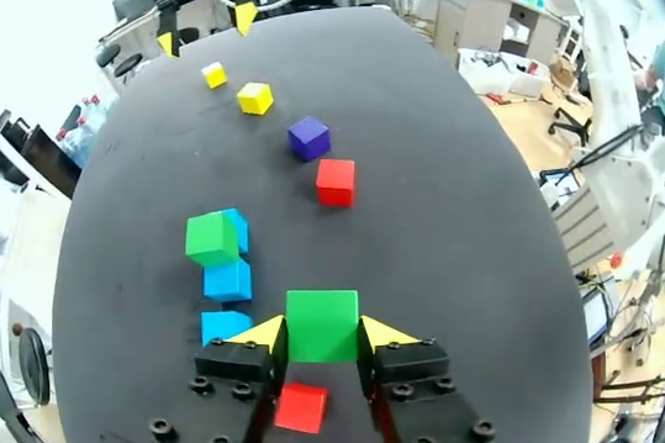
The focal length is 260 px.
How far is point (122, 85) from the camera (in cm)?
172.1
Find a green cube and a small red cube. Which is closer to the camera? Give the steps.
Green cube: at (322, 317), depth ≈ 10.6 cm
Small red cube: at (336, 182), depth ≈ 21.7 cm
Compare the depths: 10.6 < 21.7
Closer to the camera: green cube
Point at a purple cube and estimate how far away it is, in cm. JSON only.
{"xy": [307, 135], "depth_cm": 24.5}
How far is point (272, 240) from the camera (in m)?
0.232
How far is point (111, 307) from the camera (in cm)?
21.1
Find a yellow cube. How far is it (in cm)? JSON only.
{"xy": [256, 99], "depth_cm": 28.7}
